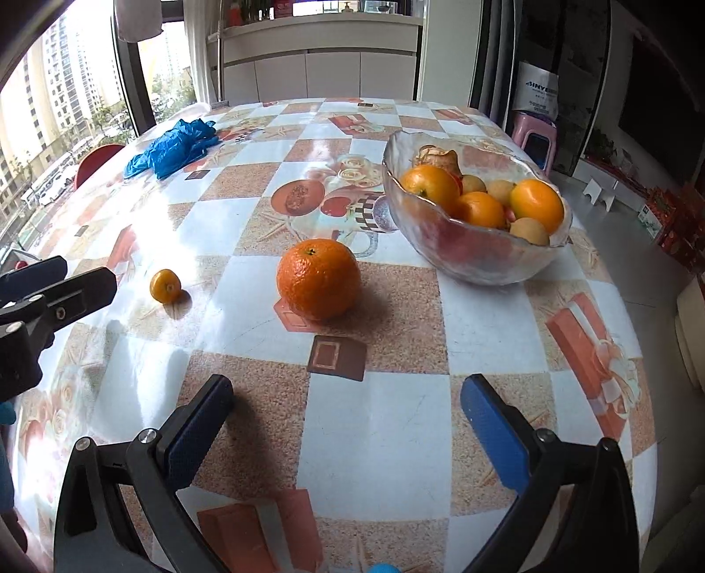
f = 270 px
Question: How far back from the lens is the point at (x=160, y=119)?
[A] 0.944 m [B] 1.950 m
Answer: [A]

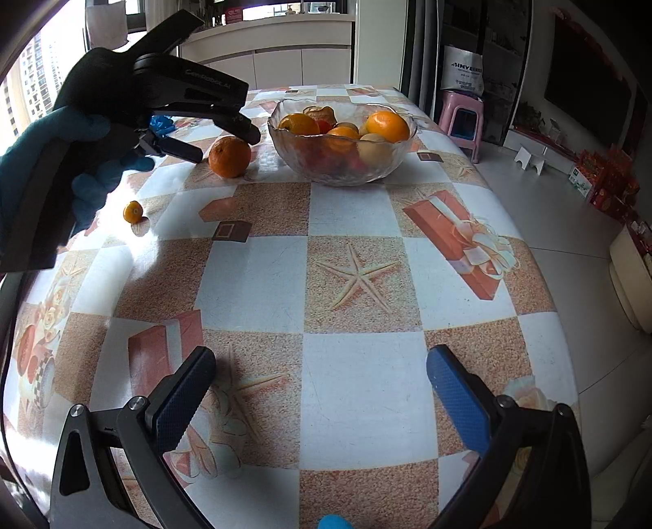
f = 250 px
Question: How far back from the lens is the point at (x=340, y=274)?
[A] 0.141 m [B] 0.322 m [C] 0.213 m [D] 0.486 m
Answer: [A]

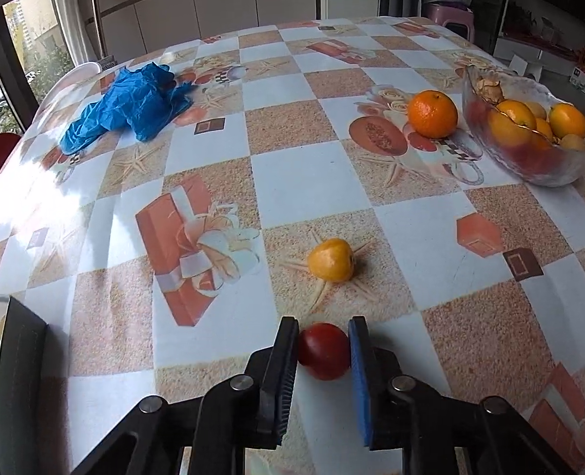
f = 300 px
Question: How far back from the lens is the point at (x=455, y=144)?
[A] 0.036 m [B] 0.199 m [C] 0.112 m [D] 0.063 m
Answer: [B]

